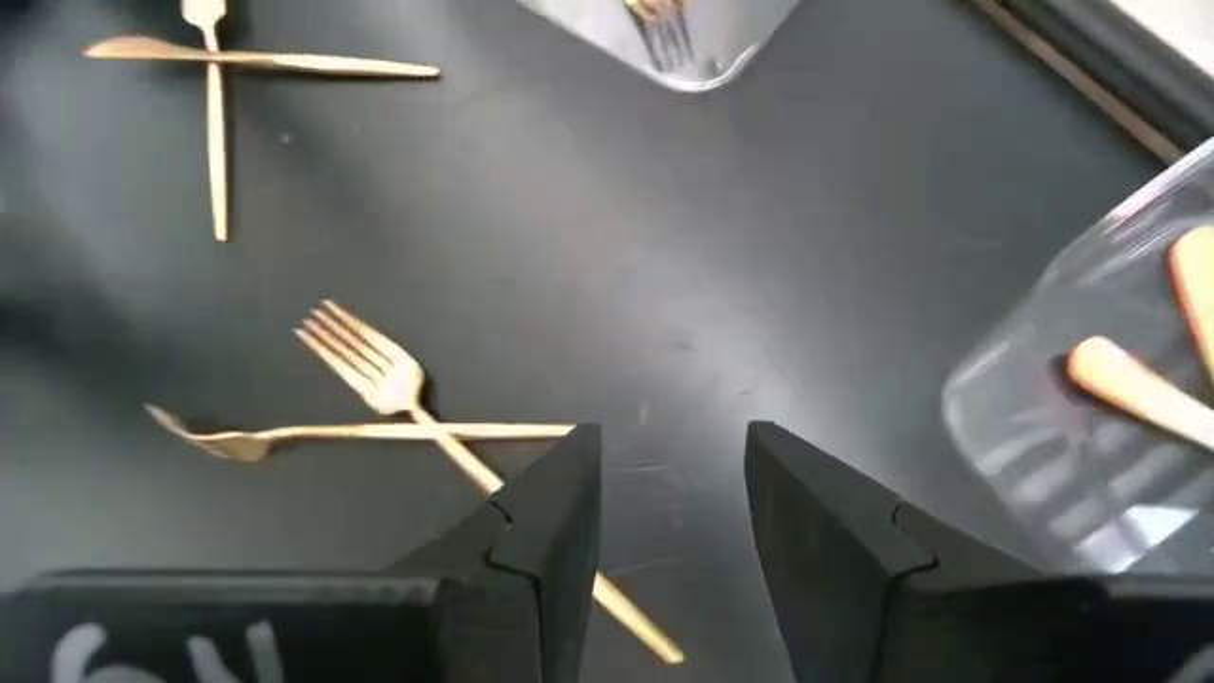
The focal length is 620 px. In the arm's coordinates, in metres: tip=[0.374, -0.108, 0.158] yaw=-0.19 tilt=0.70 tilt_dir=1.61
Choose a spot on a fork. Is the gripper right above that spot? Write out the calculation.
Fork: pixel (365, 357)
Spot straight below the gripper: (715, 507)
Error right in the picture ≈ -0.164 m
Error up in the picture ≈ 0.071 m
Picture right, in the arm's axes = (cos(yaw), sin(yaw)) = (cos(-0.19), sin(-0.19)) = (0.982, -0.189)
Picture up, in the arm's axes = (-sin(yaw), cos(yaw)) = (0.189, 0.982)
Move = error right · picture right + error up · picture up = -0.164 · (0.982, -0.189) + 0.071 · (0.189, 0.982) = (-0.148, 0.101) m
Target = tip + move = (0.374, -0.108) + (-0.148, 0.101) = (0.226, -0.007) m
Length of the move = √((-0.148)² + 0.101²) = 0.179 m
Lined up (within 0.02 m)? 0.179 ≥ 0.02, so no
